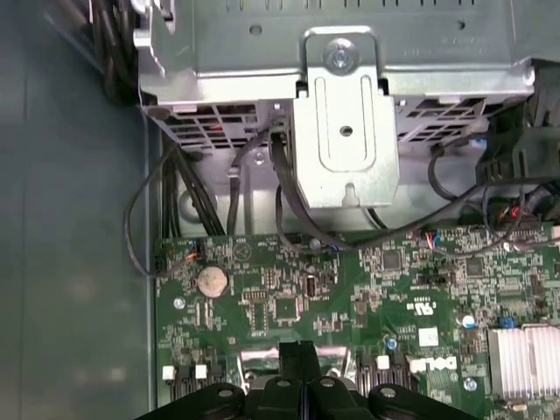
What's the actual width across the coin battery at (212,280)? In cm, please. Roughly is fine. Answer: 2 cm
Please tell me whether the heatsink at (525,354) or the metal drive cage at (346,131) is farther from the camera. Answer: The heatsink
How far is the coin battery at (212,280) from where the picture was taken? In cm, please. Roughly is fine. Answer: 23 cm
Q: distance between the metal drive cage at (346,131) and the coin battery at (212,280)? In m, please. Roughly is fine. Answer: 0.13 m
